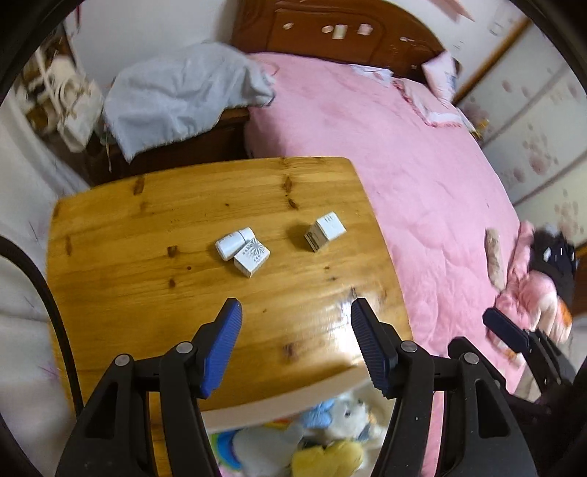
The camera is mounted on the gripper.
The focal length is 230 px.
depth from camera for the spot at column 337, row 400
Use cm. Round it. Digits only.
24
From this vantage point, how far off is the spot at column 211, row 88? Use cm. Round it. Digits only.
55
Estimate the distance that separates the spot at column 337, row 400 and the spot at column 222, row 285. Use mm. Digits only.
231
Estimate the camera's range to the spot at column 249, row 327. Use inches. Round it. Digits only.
12
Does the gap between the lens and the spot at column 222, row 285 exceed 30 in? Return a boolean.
False
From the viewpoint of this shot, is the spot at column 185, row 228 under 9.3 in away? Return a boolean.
False
